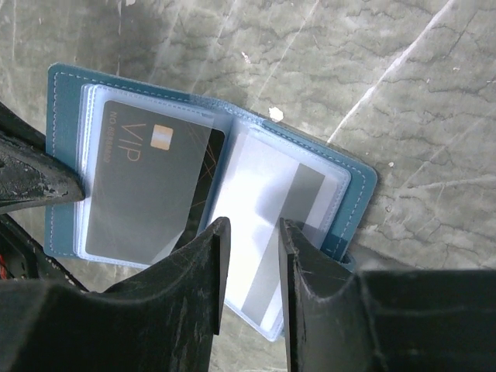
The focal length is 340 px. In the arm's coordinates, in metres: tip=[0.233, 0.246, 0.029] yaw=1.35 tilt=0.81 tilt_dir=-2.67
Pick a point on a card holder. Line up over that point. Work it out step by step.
Card holder: at (280, 176)
Where the gripper would land: (270, 217)
Gap right in the picture ≈ 0.004 m
Gap up in the picture ≈ 0.020 m
Picture right, in the arm's axes = (cos(yaw), sin(yaw)) = (cos(1.35), sin(1.35)) = (0.219, 0.976)
Picture up, in the arm's axes = (-sin(yaw), cos(yaw)) = (-0.976, 0.219)
Move = gap right · picture right + gap up · picture up = 0.004 · (0.219, 0.976) + 0.020 · (-0.976, 0.219) = (-0.019, 0.008) m
Target = tip + move = (0.233, 0.246) + (-0.019, 0.008) = (0.214, 0.254) m
Distance to move = √((-0.019)² + 0.008²) = 0.021 m
Lined up before moving (within 0.02 m)? 0.021 ≥ 0.02, so no
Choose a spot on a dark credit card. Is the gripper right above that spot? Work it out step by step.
Dark credit card: at (159, 150)
Where the gripper would land: (270, 217)
Gap right in the picture ≈ -0.047 m
Gap up in the picture ≈ 0.030 m
Picture right, in the arm's axes = (cos(yaw), sin(yaw)) = (cos(1.35), sin(1.35)) = (0.219, 0.976)
Picture up, in the arm's axes = (-sin(yaw), cos(yaw)) = (-0.976, 0.219)
Move = gap right · picture right + gap up · picture up = -0.047 · (0.219, 0.976) + 0.030 · (-0.976, 0.219) = (-0.040, -0.039) m
Target = tip + move = (0.233, 0.246) + (-0.040, -0.039) = (0.193, 0.207) m
Distance to move = √((-0.040)² + (-0.039)²) = 0.056 m
Lined up (within 0.02 m)? 0.056 ≥ 0.02, so no
